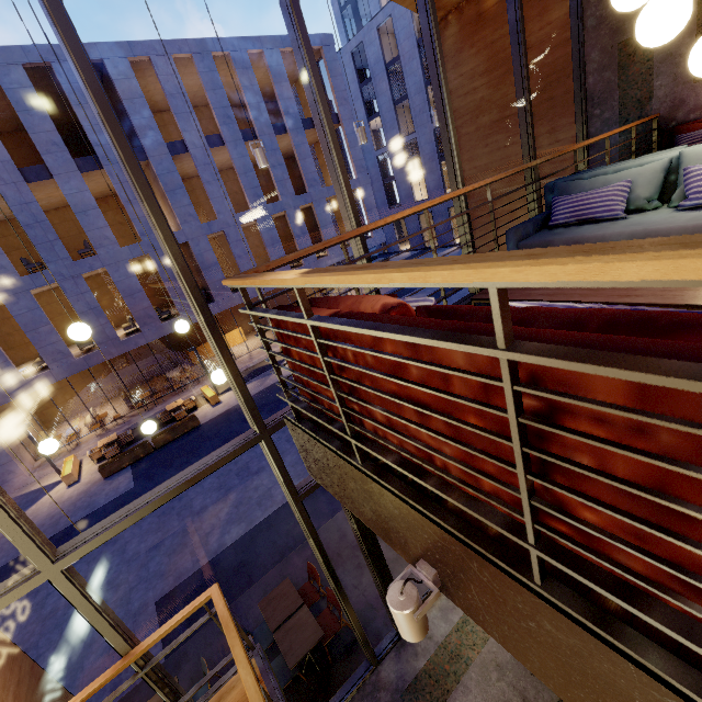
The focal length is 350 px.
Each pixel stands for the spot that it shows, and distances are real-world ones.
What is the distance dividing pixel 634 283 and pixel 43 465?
22980mm

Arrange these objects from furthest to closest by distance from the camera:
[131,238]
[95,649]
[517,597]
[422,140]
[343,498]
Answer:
[422,140] > [131,238] > [95,649] > [343,498] > [517,597]

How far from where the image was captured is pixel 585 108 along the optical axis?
670 centimetres

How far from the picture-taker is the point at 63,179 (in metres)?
15.2

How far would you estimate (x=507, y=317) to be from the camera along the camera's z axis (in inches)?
32.6

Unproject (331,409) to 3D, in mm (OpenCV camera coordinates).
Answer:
(-122, 372, 2225)

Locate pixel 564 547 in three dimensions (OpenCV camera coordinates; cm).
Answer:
(65, 60, 107)

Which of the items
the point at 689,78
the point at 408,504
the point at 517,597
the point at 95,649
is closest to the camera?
the point at 517,597

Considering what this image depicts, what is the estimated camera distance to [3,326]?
19.9 metres

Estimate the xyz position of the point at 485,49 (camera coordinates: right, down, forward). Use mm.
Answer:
(2898, -6494, 7570)

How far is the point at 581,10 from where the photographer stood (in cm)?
614

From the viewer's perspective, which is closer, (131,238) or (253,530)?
(253,530)

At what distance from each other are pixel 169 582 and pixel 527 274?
1103cm

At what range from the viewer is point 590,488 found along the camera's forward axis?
37.7 inches

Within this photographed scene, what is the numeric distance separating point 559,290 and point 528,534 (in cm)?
205

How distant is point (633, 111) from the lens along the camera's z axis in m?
6.25

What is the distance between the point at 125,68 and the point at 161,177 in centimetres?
454

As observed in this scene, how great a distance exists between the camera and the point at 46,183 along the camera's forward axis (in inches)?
618

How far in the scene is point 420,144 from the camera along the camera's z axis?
33062 mm

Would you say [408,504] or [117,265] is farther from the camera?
[117,265]

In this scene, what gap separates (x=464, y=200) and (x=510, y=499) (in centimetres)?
484

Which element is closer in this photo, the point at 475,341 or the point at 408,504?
the point at 475,341

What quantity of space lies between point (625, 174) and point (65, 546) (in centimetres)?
607
